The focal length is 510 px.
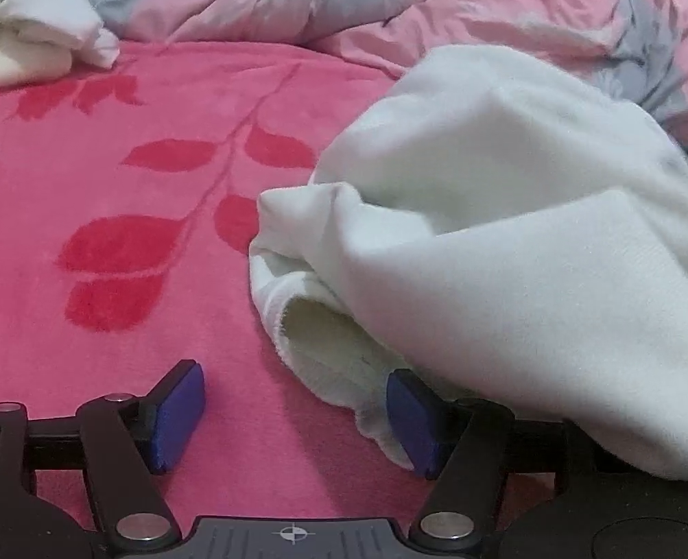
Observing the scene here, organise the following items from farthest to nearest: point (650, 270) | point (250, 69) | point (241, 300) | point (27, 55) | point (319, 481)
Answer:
point (250, 69) > point (27, 55) > point (241, 300) > point (319, 481) > point (650, 270)

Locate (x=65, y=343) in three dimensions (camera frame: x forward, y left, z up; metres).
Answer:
(0.147, 0.089, -0.022)

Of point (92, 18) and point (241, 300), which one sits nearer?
point (241, 300)

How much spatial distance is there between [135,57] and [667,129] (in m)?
0.506

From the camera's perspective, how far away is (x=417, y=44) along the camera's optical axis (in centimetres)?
47.1

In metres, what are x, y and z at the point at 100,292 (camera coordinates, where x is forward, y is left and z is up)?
(0.169, 0.087, -0.005)

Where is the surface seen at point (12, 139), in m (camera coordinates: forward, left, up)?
(0.241, 0.189, 0.079)

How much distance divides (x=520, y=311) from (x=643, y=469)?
0.120ft

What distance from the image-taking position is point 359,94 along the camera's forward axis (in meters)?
0.406

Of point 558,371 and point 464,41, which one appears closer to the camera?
point 558,371

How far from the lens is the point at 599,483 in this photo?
71mm

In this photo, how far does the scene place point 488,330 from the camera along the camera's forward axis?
0.286 ft

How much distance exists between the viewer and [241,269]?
0.200 m

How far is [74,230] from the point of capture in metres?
0.193

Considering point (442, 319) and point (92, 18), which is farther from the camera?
point (92, 18)

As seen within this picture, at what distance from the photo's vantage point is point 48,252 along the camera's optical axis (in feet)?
0.583

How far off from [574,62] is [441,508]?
490 mm

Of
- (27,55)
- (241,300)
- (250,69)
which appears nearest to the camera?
(241,300)

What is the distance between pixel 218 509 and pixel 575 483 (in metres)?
0.086

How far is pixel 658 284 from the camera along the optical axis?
2.93 inches

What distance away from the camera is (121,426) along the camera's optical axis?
89 mm

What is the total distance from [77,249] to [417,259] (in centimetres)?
14.9

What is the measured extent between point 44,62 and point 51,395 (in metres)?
0.300
